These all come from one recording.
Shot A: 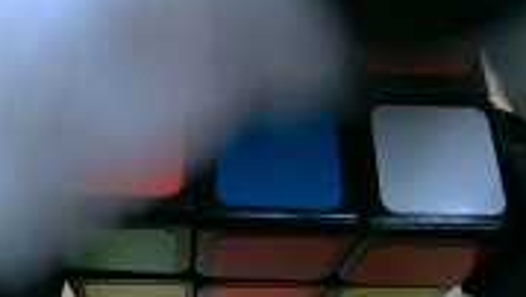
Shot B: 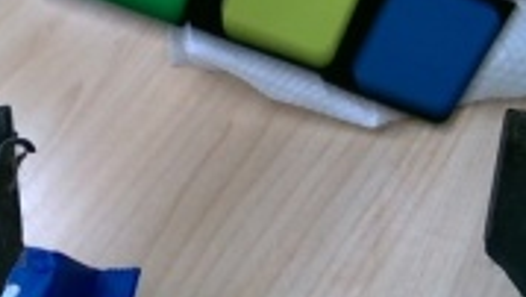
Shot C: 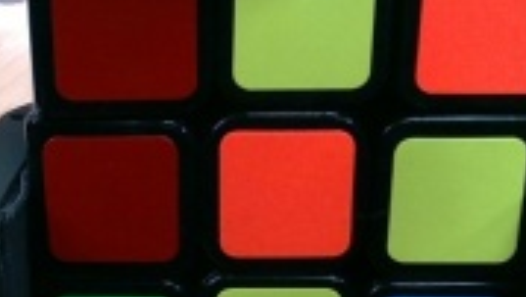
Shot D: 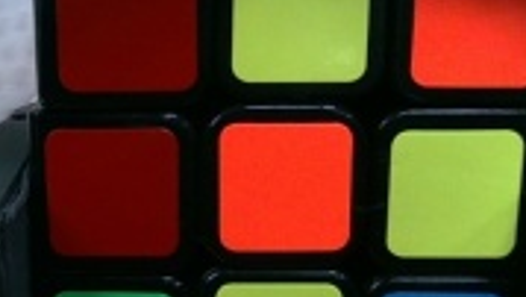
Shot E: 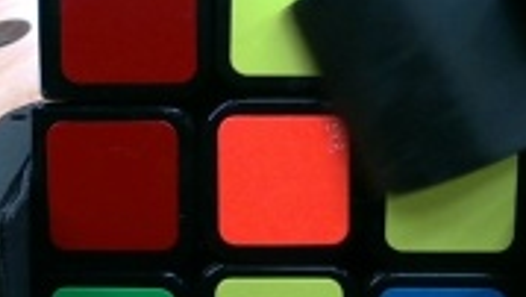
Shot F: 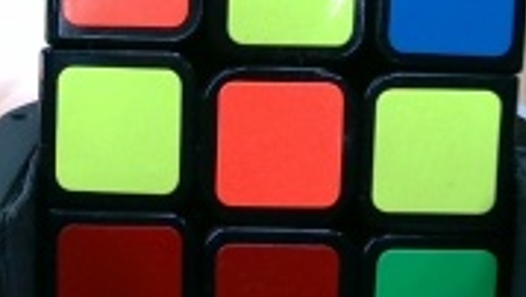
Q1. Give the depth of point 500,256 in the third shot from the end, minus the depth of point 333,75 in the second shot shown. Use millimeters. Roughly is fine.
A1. -22

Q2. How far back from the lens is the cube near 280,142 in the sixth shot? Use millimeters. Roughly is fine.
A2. 80

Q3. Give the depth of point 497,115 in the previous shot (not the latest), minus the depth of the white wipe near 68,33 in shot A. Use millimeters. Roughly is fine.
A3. 23

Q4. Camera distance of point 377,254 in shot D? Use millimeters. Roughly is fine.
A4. 81

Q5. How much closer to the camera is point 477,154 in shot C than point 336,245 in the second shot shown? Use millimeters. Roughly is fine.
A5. 123

